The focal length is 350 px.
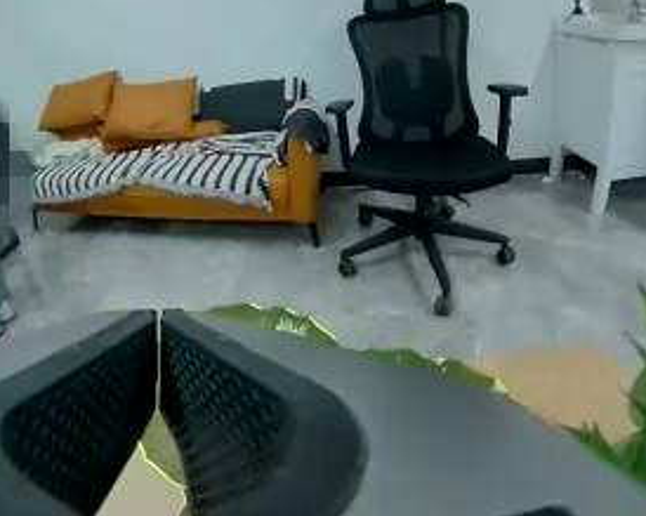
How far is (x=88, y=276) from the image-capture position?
1.434 m

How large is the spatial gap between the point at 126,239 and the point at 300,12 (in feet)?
5.045

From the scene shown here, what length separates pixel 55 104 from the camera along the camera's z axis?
1639mm

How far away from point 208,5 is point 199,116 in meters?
0.643

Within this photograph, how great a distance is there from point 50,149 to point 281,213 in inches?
57.21

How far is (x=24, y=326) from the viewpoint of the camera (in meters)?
1.140

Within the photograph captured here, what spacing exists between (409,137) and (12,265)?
205.7cm

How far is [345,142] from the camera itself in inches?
54.65

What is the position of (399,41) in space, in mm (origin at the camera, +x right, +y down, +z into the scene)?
(402, -899, 1478)

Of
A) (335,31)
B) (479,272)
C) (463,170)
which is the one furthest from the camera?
(335,31)

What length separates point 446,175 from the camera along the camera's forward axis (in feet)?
3.793

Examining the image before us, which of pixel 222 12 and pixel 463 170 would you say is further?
pixel 222 12

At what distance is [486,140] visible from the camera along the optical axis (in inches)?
54.05

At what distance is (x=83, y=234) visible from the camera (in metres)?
1.735

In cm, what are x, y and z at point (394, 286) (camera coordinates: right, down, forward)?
(26.6, 10.7, 146.9)

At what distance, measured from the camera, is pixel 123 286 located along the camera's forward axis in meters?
1.411

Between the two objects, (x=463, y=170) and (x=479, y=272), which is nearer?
(x=463, y=170)

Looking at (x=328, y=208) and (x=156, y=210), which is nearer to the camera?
(x=156, y=210)

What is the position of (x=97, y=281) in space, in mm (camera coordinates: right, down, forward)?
(-961, 159, 1418)

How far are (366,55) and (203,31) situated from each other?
3.000 ft

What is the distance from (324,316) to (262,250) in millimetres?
470

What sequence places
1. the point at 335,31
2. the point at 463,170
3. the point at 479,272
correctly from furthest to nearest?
the point at 335,31 > the point at 479,272 > the point at 463,170

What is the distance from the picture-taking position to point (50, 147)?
5.335 feet
